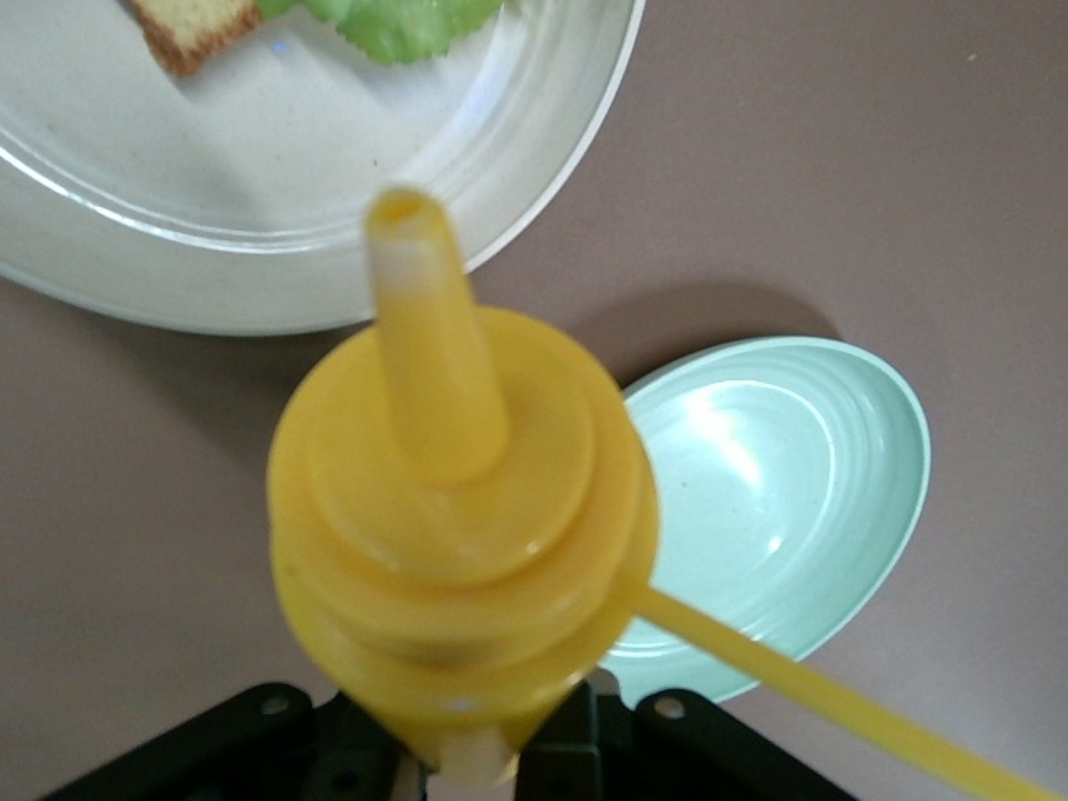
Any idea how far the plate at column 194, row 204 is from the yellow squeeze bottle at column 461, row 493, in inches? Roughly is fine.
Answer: Best guess: 5 in.
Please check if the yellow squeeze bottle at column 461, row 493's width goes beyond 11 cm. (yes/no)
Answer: No.
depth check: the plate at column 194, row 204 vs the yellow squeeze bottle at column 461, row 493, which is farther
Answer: The plate, by depth.
